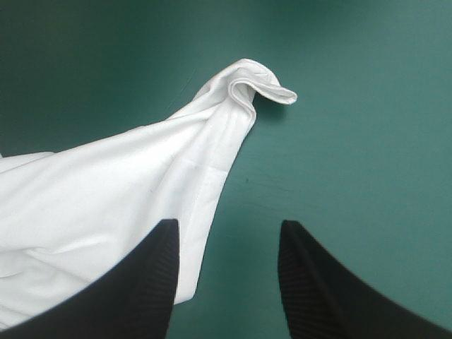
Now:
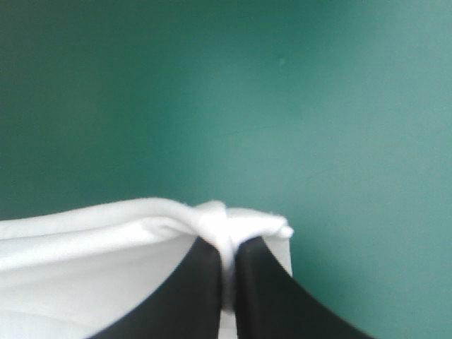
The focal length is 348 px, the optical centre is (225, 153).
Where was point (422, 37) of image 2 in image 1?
out of view
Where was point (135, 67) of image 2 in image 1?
out of view
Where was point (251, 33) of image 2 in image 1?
out of view
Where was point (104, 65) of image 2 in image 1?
out of view
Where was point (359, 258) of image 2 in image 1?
[345, 84]
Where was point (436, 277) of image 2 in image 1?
[385, 100]
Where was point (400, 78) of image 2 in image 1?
out of view
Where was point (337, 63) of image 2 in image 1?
out of view
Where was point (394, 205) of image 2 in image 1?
[372, 59]
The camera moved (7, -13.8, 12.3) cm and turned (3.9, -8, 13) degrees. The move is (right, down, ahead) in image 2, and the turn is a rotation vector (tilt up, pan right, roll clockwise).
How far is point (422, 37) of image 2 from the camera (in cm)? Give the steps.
In image 1: out of view, so can't triangulate
Depth by eye ≈ 23.4 cm
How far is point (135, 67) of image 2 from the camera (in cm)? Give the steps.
In image 1: out of view, so can't triangulate
Depth by eye ≈ 26.9 cm
